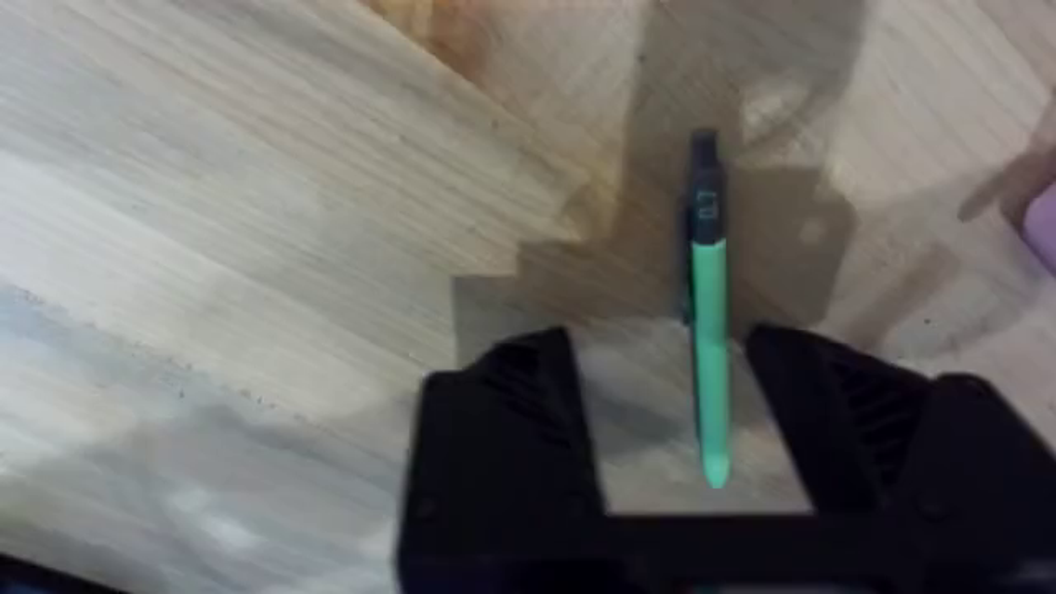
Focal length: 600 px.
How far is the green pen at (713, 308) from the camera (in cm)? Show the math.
Actual size ≈ 1.3 cm
Endpoints: (687, 309), (728, 308)
Size in pixels = √((728 - 687)² + (309 - 308)²) = 41 px
Distance from the camera = focal length × actual size / size in pixels = 600 × 1.3 / 41 = 19.0 cm
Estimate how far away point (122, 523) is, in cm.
25.5
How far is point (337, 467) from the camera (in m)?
0.239
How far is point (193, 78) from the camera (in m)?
0.159
